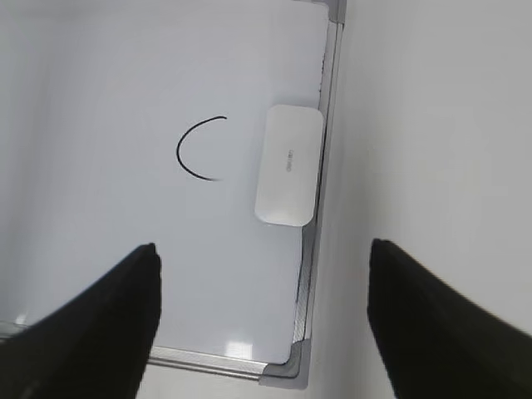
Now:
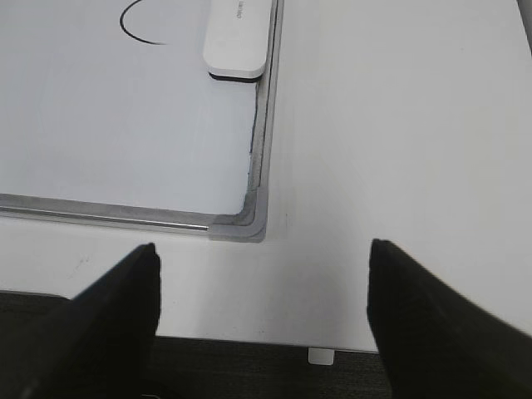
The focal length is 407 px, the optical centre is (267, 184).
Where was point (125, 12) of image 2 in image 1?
[182, 141]
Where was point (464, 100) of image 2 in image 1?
[502, 243]
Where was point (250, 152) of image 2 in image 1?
[296, 302]
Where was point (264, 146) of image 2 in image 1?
[309, 295]
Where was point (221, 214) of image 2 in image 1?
[270, 363]
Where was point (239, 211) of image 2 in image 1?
[286, 360]
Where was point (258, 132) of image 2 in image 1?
[303, 281]
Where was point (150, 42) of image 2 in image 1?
[205, 178]
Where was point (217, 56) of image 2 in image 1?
[267, 209]
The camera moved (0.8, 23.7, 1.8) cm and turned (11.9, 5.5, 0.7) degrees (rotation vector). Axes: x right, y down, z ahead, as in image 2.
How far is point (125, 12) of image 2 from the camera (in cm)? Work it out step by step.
In image 1: (182, 141)
Lens distortion: small
With the camera's turn undone = (182, 141) rotated by (-11.9, -5.5, -0.7) degrees = (140, 227)
Disparity in y = 227 - 12 = 215 px
Pixels from centre = 227 - 184 = 43 px
Depth = (focal length × move down - pixels from centre × move ahead) / disparity = (407 × 23.7 - 43 × 1.8) / 215 = (9645.9 - 77.4) / 215 = 9568.5 / 215 = 44.5 cm
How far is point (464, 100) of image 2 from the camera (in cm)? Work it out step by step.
In image 1: (502, 243)
Lens distortion: small
With the camera's turn undone = (502, 243) rotated by (-11.9, -5.5, -0.7) degrees = (464, 325)
Disparity in y = 325 - 100 = 225 px
Pixels from centre = 325 - 184 = 141 px
Depth = (focal length × move down - pixels from centre × move ahead) / disparity = (407 × 23.7 - 141 × 1.8) / 225 = (9645.9 - 253.8) / 225 = 9392.1 / 225 = 41.7 cm
